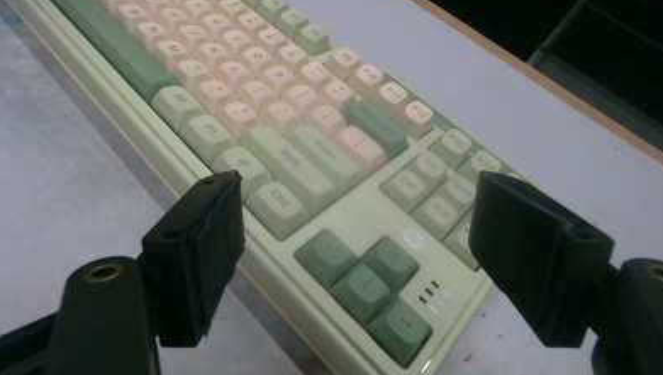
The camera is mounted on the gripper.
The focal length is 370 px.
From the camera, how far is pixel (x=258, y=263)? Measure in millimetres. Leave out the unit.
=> 143
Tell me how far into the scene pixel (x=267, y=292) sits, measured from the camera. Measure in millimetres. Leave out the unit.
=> 146
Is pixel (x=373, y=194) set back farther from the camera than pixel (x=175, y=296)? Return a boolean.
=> True
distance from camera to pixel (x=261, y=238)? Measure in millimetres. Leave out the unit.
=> 145
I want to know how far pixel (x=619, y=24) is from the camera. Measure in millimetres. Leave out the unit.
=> 1266
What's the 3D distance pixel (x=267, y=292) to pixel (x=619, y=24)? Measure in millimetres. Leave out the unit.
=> 1629
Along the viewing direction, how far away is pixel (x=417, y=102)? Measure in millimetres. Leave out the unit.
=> 212
